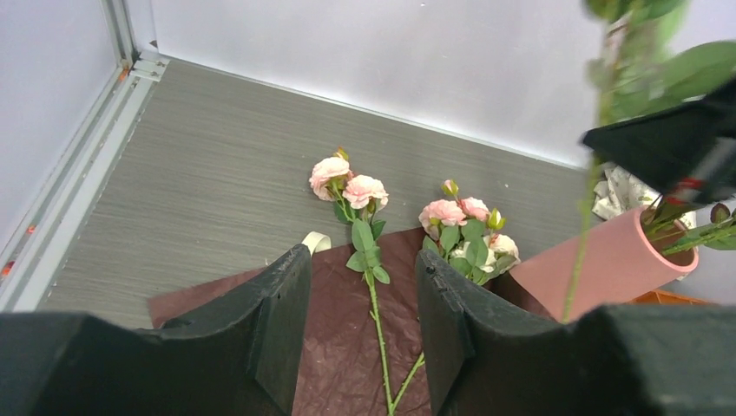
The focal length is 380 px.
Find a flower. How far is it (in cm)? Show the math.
Location: (364, 188)
Endpoints: (343, 191), (387, 193)
Span in pixels = sqrt((387 - 343)^2 + (193 - 191)^2) = 44 px
Actual span: about 7.2 cm
Depth = focal length * actual span / span in pixels = 380 * 7.2 / 44 = 62.2 cm
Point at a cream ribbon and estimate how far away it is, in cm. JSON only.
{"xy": [318, 242], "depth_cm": 57.6}
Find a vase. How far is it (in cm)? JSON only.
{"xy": [627, 269], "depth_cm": 43.6}
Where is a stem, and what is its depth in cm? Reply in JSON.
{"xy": [415, 368], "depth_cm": 52.9}
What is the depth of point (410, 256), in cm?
63.1
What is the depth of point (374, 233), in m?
0.583
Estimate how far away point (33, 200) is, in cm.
51.8
